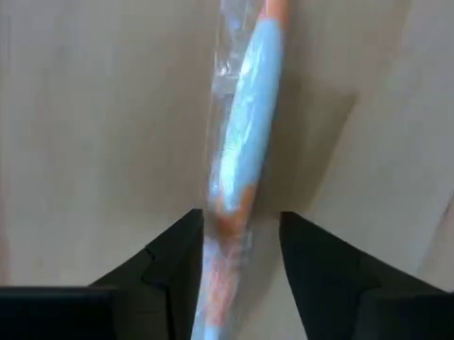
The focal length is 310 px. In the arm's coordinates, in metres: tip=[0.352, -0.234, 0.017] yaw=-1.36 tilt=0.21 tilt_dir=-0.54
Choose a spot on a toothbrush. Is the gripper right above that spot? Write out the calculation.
Toothbrush: at (236, 171)
Going straight down, the gripper lands at: (240, 224)
Offset right in the image ≈ -0.002 m
Offset up in the image ≈ 0.020 m
Image right, in the arm's axes = (cos(yaw), sin(yaw)) = (cos(-1.36), sin(-1.36)) = (0.209, -0.978)
Image up, in the arm's axes = (-sin(yaw), cos(yaw)) = (0.978, 0.209)
Move = offset right · image right + offset up · image up = -0.002 · (0.209, -0.978) + 0.020 · (0.978, 0.209) = (0.019, 0.006) m
Goal = tip + move = (0.352, -0.234) + (0.019, 0.006) = (0.371, -0.228) m
Distance to move = √(0.019² + 0.006²) = 0.01992 m
Lined up (within 0.02 m)? 0.01992 < 0.02, so yes
